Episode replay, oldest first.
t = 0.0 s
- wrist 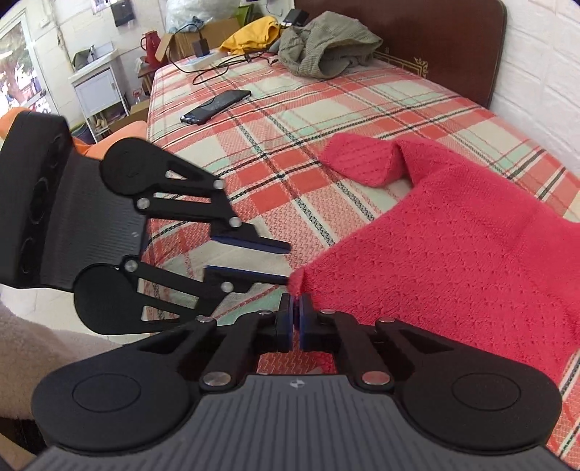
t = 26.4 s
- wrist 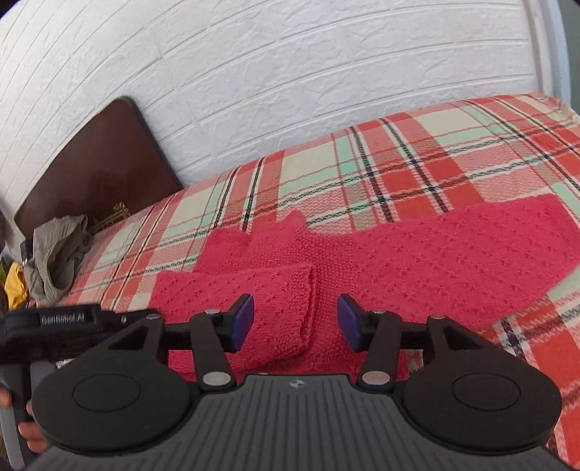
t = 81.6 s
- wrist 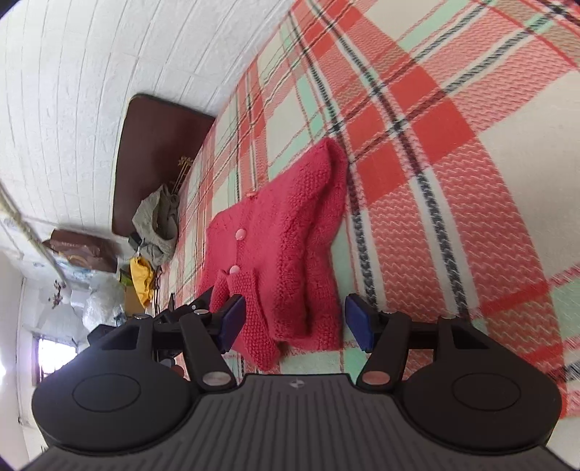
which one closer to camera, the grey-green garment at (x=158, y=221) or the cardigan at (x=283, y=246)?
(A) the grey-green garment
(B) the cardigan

B

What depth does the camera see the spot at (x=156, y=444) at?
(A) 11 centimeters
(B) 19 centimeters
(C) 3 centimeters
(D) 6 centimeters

C

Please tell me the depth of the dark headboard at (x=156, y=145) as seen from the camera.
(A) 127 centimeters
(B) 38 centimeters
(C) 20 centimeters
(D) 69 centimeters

D

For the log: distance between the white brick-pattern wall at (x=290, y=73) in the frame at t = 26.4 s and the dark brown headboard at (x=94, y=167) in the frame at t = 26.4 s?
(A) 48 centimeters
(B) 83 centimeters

A

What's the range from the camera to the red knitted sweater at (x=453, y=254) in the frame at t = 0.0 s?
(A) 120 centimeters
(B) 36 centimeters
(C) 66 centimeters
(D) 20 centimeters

D

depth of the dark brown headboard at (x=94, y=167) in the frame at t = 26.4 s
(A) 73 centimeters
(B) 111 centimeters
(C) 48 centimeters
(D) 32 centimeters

C

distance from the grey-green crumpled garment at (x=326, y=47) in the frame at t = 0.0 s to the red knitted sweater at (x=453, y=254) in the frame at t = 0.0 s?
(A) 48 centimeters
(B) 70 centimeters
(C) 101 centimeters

A

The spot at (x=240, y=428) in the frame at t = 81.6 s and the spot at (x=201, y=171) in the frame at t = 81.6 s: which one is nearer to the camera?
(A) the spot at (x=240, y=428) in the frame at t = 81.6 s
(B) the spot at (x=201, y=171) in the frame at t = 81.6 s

A

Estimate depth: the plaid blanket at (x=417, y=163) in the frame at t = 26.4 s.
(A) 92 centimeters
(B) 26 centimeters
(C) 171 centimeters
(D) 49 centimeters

B

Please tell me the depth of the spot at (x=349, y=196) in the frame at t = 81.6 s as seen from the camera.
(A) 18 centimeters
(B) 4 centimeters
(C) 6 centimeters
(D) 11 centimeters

A

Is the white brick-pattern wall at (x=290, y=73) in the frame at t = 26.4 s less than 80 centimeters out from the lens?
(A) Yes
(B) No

A

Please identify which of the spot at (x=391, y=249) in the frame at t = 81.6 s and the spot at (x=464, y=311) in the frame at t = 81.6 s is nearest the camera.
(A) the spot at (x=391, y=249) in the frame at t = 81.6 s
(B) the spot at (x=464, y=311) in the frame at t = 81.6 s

B

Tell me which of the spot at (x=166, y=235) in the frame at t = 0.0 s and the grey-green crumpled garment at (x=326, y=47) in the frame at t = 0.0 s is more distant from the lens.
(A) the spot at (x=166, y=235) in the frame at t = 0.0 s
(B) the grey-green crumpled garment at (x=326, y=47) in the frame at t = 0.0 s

B

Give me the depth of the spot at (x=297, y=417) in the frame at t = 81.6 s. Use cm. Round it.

4 centimeters

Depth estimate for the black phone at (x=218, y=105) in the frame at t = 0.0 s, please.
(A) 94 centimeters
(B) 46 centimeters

B

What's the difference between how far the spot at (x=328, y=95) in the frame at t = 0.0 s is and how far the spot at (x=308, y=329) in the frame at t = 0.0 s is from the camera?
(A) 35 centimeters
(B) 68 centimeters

A

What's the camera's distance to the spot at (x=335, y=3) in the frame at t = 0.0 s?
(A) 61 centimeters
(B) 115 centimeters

A

